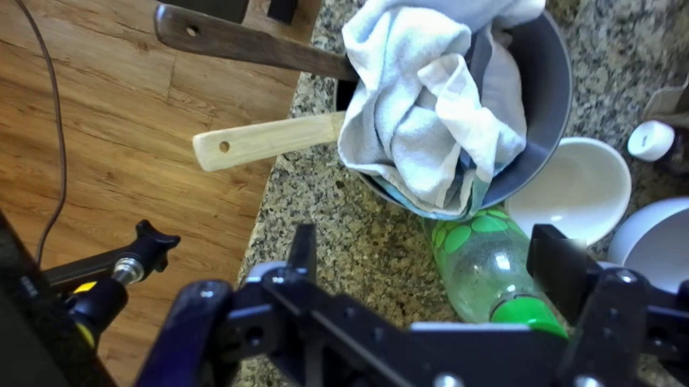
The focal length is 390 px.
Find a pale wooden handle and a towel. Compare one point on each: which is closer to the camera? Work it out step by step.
Pale wooden handle: at (230, 147), depth ≈ 26.7 cm
Towel: at (420, 120), depth ≈ 31.5 cm
Comparison: 26.7 < 31.5
Closer: pale wooden handle
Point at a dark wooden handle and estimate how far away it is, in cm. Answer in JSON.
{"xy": [195, 33], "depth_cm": 23.9}
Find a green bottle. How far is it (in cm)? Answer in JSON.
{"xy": [479, 246], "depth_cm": 31.3}
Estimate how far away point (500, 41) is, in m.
0.359
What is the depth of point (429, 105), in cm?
31.5
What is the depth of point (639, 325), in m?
0.088
